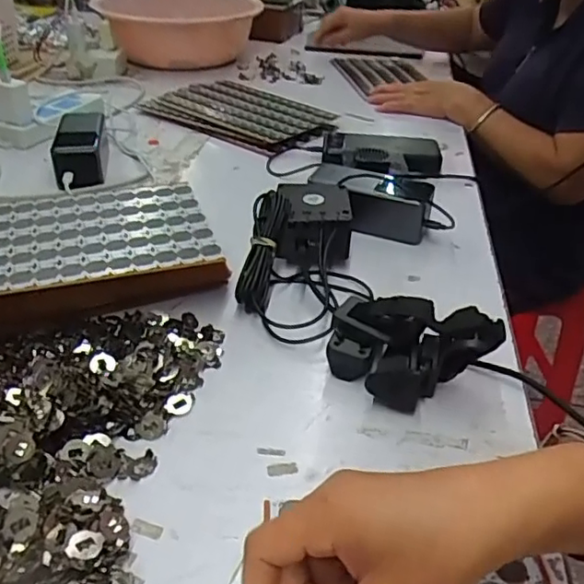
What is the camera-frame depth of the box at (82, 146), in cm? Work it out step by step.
Edge pixels: (79, 112), (79, 188)
Physical span across the line of sight ≈ 9.6 cm
Span in pixels = 188 - 112 = 76 px
Focal length ≈ 590 px
Distance from the camera = focal length × physical span / span in pixels = 590 × 9.6 / 76 = 74.5 cm
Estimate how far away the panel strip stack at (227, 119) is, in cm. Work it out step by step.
Edge pixels: (140, 105), (338, 117)
Physical span across the line of sight ≈ 31.4 cm
Span in pixels = √((338 - 140)² + (117 - 105)²) = 198 px
Distance from the camera = focal length × physical span / span in pixels = 590 × 31.4 / 198 = 93.6 cm
